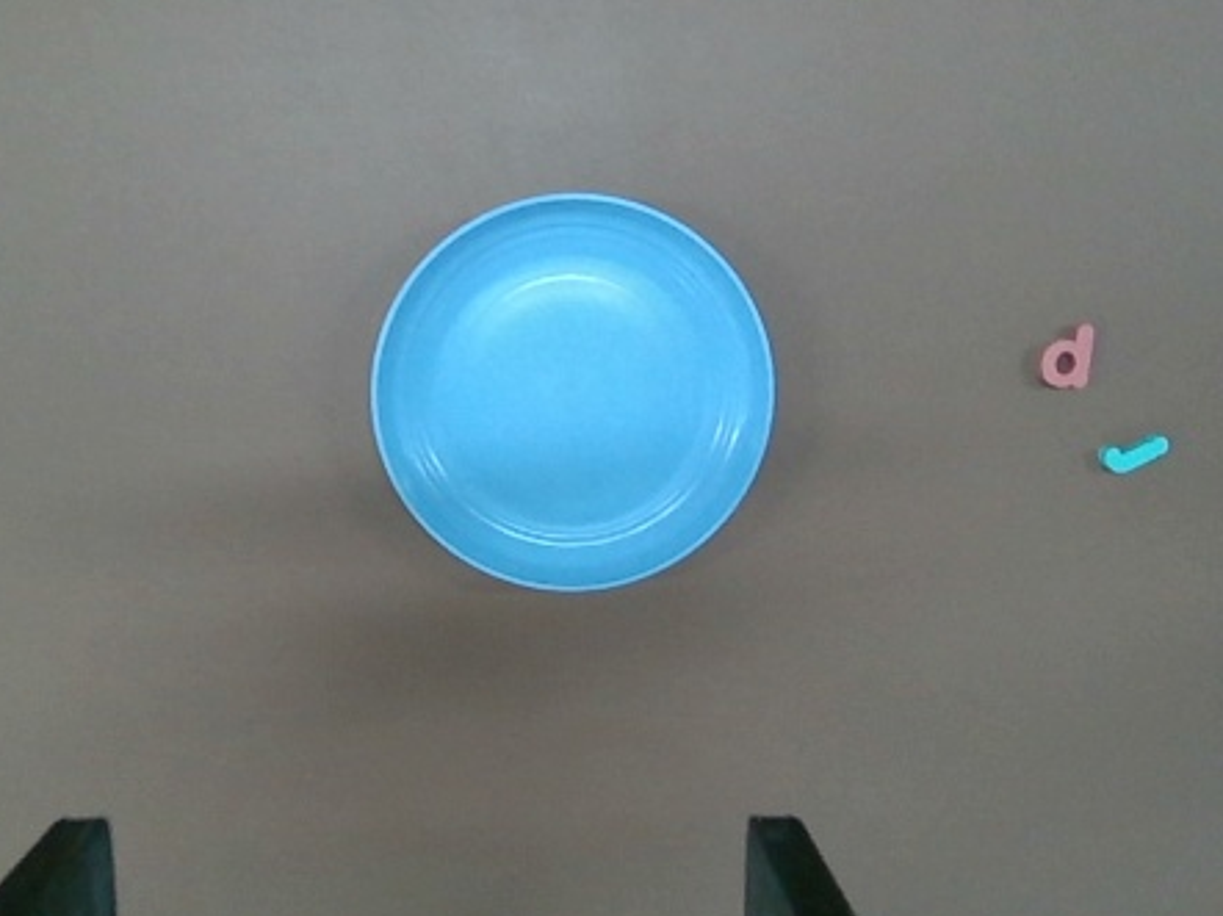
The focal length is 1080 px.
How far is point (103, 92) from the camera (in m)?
0.523
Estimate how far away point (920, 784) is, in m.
0.586
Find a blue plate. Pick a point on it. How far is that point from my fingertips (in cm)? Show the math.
Where the fingertips would meet: pixel (433, 841), depth ≈ 16.4 cm
Blue plate: pixel (576, 374), depth ≈ 54.4 cm
Forward = object depth - fingertip depth = 54.4 - 16.4 = 38.0 cm
Right of the fingertips ≈ 4.9 cm
Down from the fingertips ≈ -9.3 cm
Straight-line distance = sqrt(forward^2 + right^2 + down^2) = sqrt(38.0^2 + 4.9^2 + (-9.3)^2) = 39.4 cm
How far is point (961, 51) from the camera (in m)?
0.521
